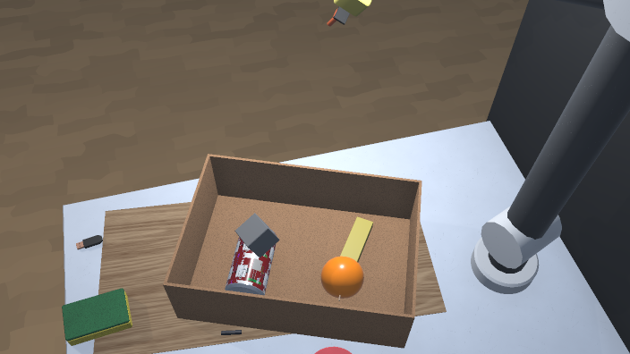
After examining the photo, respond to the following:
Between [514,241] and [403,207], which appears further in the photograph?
[403,207]

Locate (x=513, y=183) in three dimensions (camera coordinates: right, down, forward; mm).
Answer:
(401, 13, 1155)

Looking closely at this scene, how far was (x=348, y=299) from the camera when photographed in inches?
39.10

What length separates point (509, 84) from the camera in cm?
115.1

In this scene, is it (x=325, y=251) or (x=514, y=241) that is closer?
(x=514, y=241)

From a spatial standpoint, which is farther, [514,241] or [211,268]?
[211,268]

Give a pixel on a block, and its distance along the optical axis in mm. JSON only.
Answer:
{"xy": [357, 239], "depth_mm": 1047}

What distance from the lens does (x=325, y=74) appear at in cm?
238.7

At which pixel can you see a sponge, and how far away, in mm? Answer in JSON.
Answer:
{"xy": [96, 316], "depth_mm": 949}

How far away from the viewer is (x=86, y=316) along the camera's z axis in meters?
0.949

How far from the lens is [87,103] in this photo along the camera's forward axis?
2.272m

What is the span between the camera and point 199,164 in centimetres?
209.1

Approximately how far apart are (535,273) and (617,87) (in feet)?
1.481

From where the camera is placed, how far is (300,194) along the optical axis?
1.086 m

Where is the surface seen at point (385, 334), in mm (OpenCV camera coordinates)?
(111, 251, 911)

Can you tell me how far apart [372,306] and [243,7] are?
6.482 feet

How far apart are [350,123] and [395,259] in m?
1.230

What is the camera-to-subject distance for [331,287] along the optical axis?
3.122ft

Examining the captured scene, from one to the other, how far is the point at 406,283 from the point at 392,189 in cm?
16.8

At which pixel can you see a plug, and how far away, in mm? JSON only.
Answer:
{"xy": [89, 242], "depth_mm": 1057}
